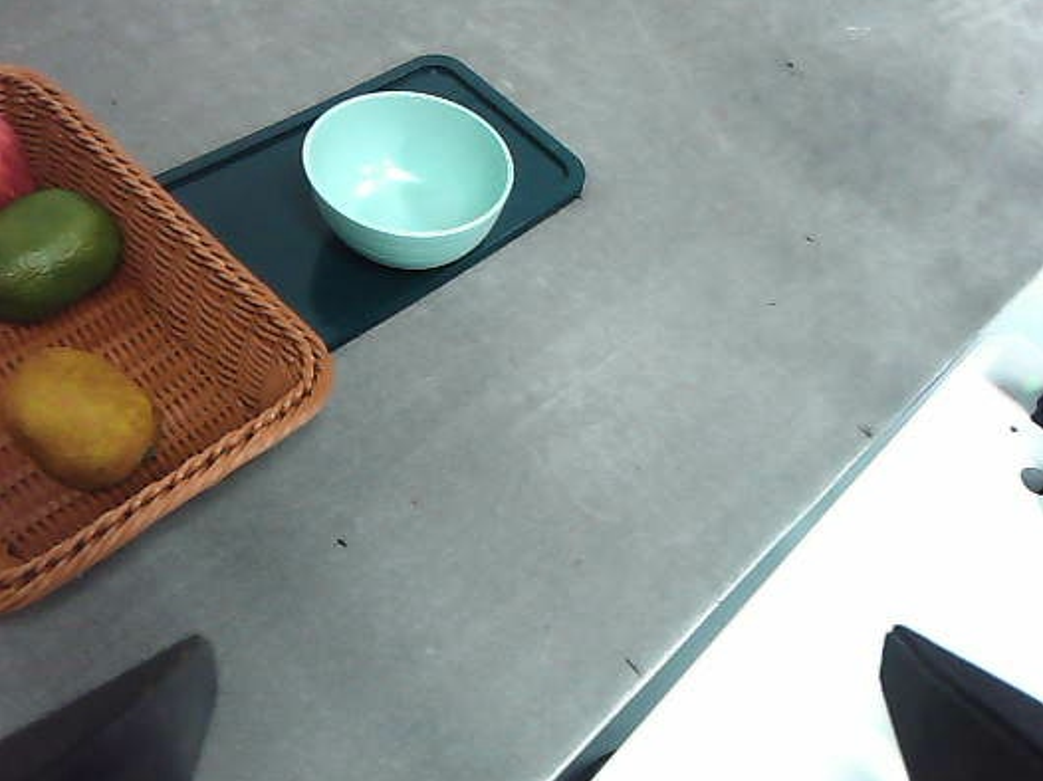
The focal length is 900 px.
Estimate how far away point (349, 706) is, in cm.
41.0
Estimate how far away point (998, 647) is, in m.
0.484
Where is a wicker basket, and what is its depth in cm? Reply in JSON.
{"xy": [221, 389], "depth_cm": 47.5}
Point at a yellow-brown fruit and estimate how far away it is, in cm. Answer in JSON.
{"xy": [76, 415], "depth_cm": 40.5}
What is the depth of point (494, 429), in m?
0.503
